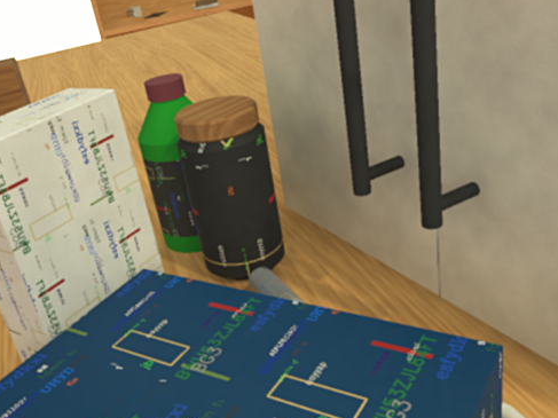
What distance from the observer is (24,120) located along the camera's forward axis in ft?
1.064

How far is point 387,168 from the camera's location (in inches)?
15.28

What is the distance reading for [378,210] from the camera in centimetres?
43.6

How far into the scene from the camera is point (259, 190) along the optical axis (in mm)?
440

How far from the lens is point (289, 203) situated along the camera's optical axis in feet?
1.821

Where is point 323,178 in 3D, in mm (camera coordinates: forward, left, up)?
(487, -34, 23)

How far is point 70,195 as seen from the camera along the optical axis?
1.113ft

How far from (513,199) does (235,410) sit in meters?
0.174

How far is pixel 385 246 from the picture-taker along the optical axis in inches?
17.50

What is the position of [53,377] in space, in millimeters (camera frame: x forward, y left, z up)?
(302, 110, -82)

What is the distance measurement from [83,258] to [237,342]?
108 mm

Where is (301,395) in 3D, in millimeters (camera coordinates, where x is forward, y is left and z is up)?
(267, -10, -79)

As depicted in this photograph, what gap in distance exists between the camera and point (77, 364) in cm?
30.9

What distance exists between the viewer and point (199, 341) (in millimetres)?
311
